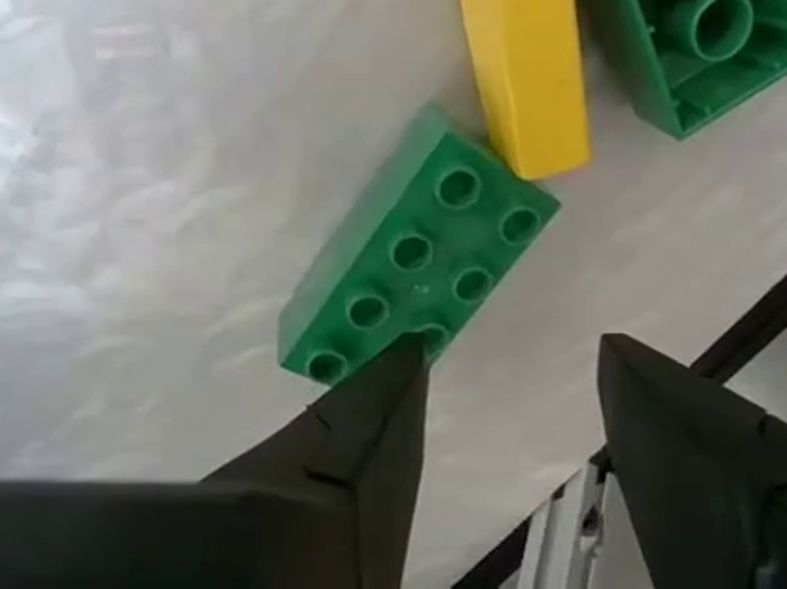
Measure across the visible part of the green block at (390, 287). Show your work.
True span ≈ 6.1 cm
Opposite edges: (320, 380), (492, 156)
Span in pixels = √((492 - 320)² + (380 - 156)²) = 282 px
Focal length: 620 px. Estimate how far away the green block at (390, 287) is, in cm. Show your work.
Distance from the camera = focal length × true span / span in pixels = 620 × 6.1 / 282 = 13.4 cm
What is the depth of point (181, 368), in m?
0.149
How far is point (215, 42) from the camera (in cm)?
11.7
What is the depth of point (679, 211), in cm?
16.3
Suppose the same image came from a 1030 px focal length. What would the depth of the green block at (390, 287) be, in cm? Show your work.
Distance from the camera = focal length × true span / span in pixels = 1030 × 6.1 / 282 = 22.3 cm
